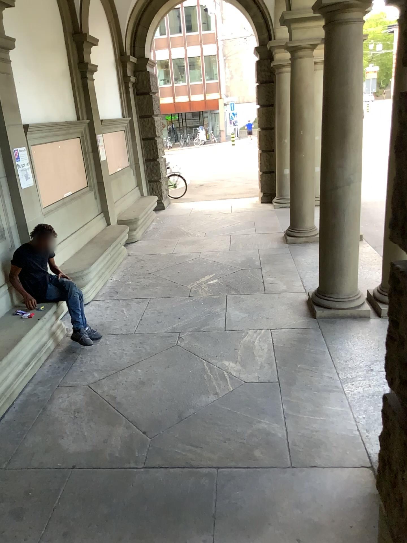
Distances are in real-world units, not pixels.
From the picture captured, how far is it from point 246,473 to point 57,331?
270 centimetres

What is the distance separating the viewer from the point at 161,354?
174 inches

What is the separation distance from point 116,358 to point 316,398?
6.33ft

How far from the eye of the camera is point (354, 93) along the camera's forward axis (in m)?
4.25

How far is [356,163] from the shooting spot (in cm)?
442

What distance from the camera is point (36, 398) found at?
3.82m

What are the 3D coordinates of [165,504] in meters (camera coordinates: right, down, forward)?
(-0.22, 1.43, 2.69)

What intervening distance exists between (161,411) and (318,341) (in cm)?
176

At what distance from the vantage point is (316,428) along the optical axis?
3.23 metres

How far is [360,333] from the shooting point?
456 centimetres

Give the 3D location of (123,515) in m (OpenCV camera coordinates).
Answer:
(-0.47, 1.47, 2.65)

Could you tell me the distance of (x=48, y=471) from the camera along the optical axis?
9.94 ft

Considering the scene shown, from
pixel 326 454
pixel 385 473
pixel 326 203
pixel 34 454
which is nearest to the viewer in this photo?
pixel 385 473

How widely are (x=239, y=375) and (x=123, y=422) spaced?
43.0 inches

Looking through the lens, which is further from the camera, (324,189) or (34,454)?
(324,189)

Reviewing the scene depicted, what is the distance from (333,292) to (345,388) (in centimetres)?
152

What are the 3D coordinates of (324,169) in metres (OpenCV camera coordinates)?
(1.29, -1.02, 4.77)

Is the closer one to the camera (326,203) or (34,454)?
(34,454)

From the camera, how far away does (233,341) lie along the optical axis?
4.53 meters

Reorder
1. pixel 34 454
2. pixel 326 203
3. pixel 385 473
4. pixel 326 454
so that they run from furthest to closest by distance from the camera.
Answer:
pixel 326 203 > pixel 34 454 > pixel 326 454 > pixel 385 473

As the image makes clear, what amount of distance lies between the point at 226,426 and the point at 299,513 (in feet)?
2.88

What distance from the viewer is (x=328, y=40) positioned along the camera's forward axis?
4305 mm
